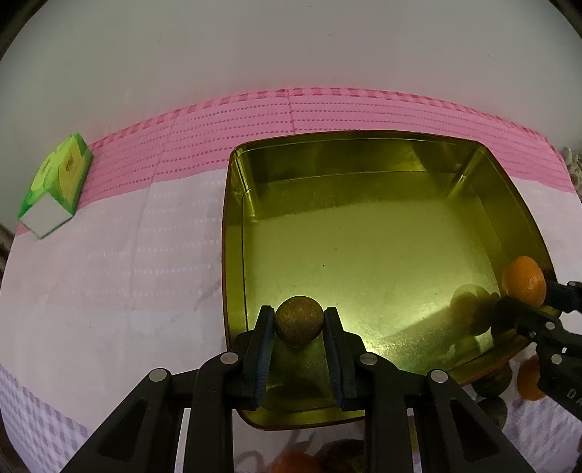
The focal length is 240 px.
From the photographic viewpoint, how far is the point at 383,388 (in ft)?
0.188

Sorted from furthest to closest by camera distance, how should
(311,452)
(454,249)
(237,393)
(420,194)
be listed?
(420,194), (454,249), (311,452), (237,393)

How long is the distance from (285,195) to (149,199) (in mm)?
140

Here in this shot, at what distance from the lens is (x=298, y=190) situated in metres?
0.197

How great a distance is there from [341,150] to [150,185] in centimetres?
19.4

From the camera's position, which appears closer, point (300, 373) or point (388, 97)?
point (300, 373)

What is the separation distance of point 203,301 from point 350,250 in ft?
0.366

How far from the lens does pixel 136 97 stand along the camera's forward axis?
260 mm

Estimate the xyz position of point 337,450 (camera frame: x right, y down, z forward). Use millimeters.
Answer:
(28, 130, 99)

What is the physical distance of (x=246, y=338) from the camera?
3.61 inches

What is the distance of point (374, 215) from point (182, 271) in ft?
0.513

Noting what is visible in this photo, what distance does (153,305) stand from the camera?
0.154m

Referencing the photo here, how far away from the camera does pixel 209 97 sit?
290 mm

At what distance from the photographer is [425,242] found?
16.7 cm

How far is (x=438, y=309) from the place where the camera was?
140 mm

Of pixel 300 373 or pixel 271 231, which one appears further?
pixel 271 231

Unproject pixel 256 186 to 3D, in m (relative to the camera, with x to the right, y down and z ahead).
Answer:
(-0.029, -0.042, 0.190)

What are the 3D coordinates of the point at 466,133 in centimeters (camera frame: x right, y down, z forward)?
(25.0, -15.5, 24.9)

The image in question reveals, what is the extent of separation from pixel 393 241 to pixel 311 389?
121 millimetres

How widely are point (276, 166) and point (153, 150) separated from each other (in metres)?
0.192

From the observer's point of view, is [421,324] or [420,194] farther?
[420,194]

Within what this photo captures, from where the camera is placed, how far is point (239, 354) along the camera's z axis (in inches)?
3.17

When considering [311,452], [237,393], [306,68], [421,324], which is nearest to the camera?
[237,393]
